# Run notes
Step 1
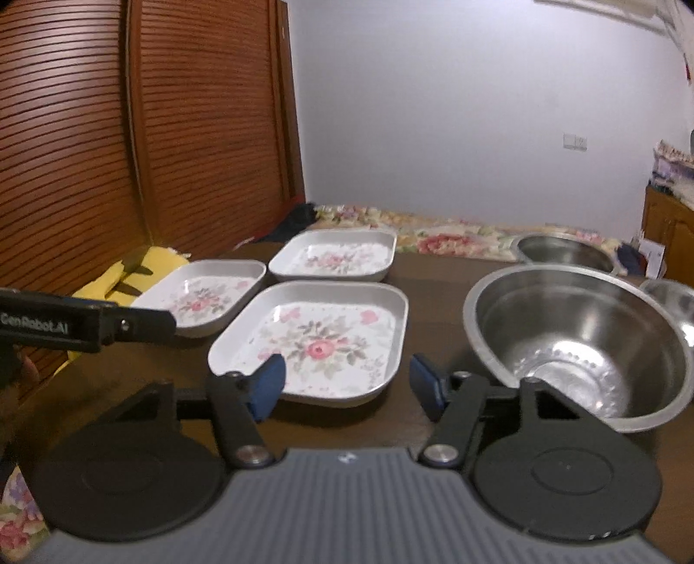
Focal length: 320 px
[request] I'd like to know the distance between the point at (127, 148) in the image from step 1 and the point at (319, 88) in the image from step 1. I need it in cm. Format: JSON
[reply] {"value_cm": 171.2}
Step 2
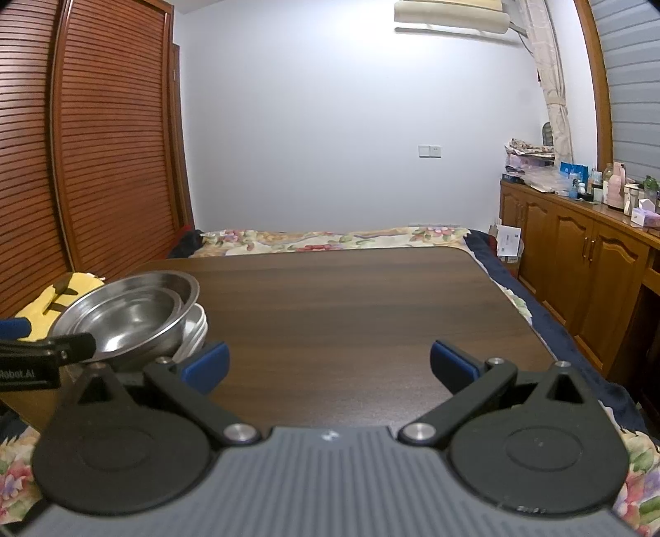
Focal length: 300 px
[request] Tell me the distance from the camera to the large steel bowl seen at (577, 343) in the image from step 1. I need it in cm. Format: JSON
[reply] {"value_cm": 21.8}
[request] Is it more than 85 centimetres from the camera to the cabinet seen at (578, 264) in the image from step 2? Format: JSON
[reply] {"value": true}
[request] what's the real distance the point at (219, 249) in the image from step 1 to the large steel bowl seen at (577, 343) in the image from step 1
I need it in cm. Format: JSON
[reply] {"value_cm": 105.6}
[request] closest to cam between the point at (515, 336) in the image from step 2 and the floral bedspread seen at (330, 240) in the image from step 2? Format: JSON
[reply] {"value": "point at (515, 336) in the image from step 2"}
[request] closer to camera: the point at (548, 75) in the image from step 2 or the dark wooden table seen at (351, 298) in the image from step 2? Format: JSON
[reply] {"value": "dark wooden table seen at (351, 298) in the image from step 2"}
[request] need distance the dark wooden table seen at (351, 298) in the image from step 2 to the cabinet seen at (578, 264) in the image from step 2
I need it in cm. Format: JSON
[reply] {"value_cm": 136.7}
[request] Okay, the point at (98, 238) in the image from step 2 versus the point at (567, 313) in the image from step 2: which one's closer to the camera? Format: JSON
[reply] {"value": "point at (98, 238) in the image from step 2"}
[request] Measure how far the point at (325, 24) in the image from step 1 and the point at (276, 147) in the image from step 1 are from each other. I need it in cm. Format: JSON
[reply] {"value_cm": 135.4}
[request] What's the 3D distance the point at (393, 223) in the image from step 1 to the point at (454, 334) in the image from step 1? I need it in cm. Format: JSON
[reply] {"value_cm": 118.6}
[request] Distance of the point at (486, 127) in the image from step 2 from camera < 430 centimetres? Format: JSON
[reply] {"value": true}
